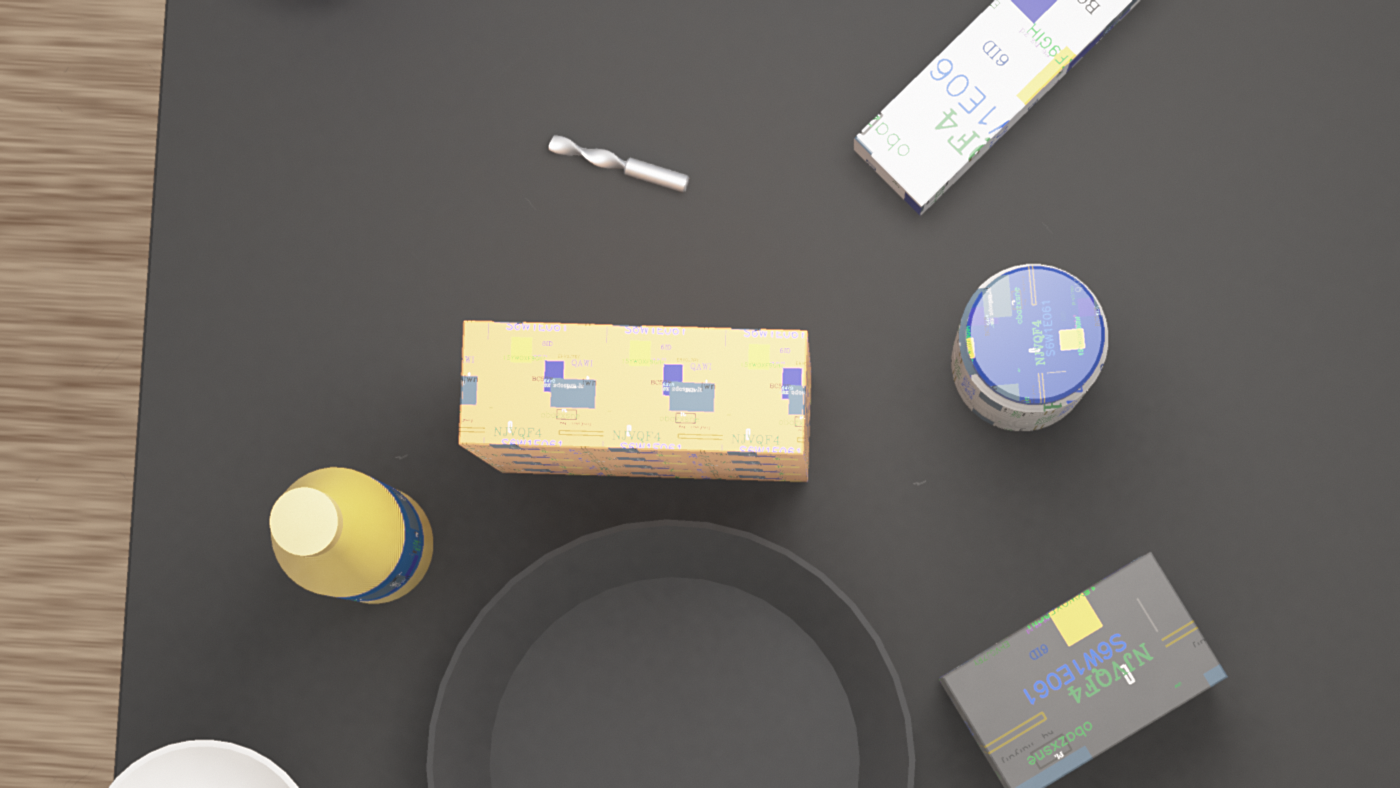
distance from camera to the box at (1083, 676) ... 1.7 metres
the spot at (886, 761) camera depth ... 1.7 metres
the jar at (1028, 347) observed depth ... 1.6 metres
